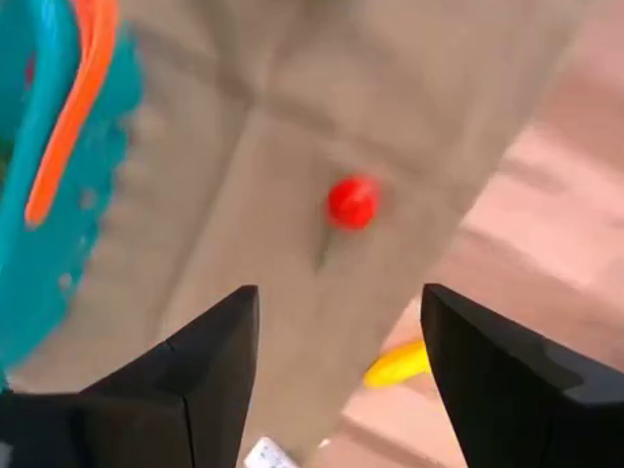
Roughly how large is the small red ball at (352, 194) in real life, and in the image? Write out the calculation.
Physical size ≈ 2.6 cm
Edges: (349, 228), (355, 175)
Size in the image = √((355 − 349)² + (228 − 175)²) = 53 px
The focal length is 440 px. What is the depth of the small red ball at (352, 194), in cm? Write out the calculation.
Depth = focal length × physical size ÷ size in the image = 440 × 2.6 ÷ 53 = 21.6 cm
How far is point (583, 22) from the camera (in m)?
0.193
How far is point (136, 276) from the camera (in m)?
0.252
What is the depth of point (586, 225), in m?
0.218
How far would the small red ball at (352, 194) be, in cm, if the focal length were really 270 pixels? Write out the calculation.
Depth = focal length × physical size ÷ size in the image = 270 × 2.6 ÷ 53 = 13.2 cm
